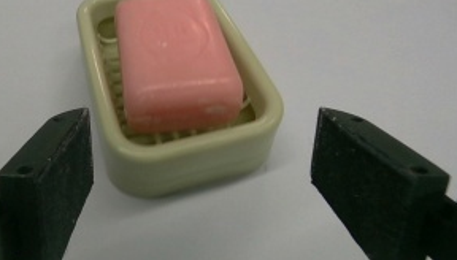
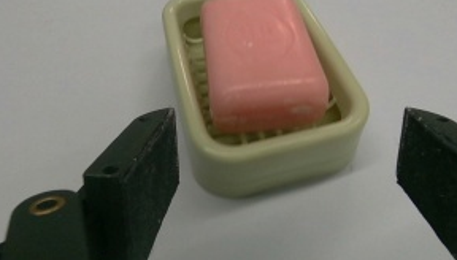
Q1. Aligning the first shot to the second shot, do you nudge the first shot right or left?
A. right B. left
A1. A.

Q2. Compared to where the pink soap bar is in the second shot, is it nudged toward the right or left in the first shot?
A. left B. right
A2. A.

